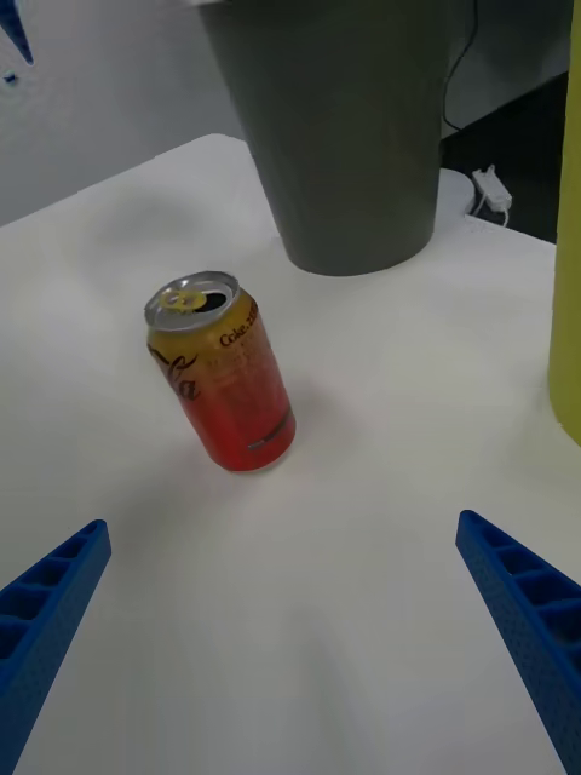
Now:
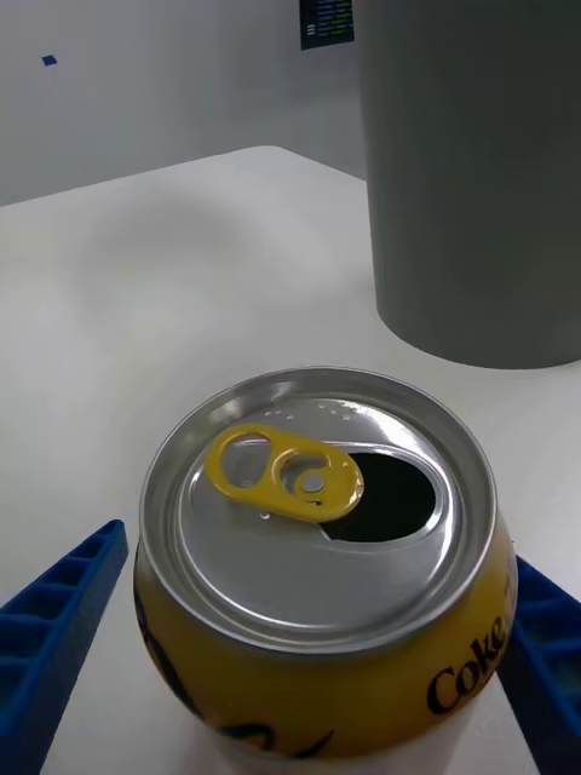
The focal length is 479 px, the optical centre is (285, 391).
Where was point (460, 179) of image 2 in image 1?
[297, 167]
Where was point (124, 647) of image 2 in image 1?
[153, 438]
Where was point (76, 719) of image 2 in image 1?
[137, 465]
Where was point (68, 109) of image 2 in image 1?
[35, 122]
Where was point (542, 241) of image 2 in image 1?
[352, 194]
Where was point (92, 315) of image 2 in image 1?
[100, 289]
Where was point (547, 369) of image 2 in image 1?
[387, 270]
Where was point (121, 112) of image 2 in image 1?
[83, 115]
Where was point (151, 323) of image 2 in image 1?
[141, 288]
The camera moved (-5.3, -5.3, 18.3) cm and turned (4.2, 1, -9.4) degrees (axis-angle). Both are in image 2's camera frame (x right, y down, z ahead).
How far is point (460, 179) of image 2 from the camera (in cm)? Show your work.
In image 1: (297, 167)
Lens distortion: small
Without the rotation = (297, 167) rotated by (-4.2, -1, 9.4) degrees = (321, 213)
Shift in x = 321 - 460 = -139 px
Pixels from centre = 321 - 285 = 36 px
Depth = (focal length * move right - pixels from centre * move ahead) / shift = (479 * (-5.3) - 36 * 18.3) / (-139) = (-2538.7 - 658.8) / (-139) = -3197.5 / (-139) = 23.0 cm
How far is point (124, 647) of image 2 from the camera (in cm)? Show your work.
In image 1: (153, 438)
Lens distortion: small
Without the rotation = (153, 438) rotated by (-4.2, -1, 9.4) degrees = (134, 451)
Shift in y = 451 - 647 = -196 px
Pixels from centre = 451 - 391 = 60 px
Depth = (focal length * move down - pixels from centre * move ahead) / shift = (479 * (-5.3) - 60 * 18.3) / (-196) = (-2538.7 - 1098) / (-196) = -3636.7 / (-196) = 18.6 cm
